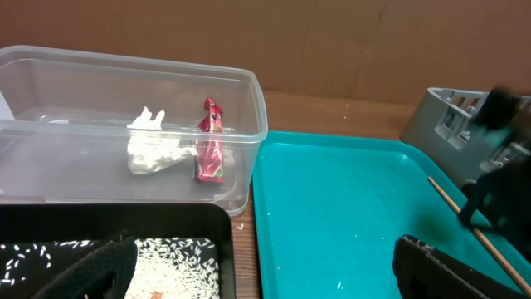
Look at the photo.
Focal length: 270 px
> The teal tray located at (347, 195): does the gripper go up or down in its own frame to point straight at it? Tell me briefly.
It's down in the gripper's frame.
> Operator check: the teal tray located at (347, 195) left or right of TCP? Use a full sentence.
To reach the teal tray located at (347, 195), the hand has to go right.
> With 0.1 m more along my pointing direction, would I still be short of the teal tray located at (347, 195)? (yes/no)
yes
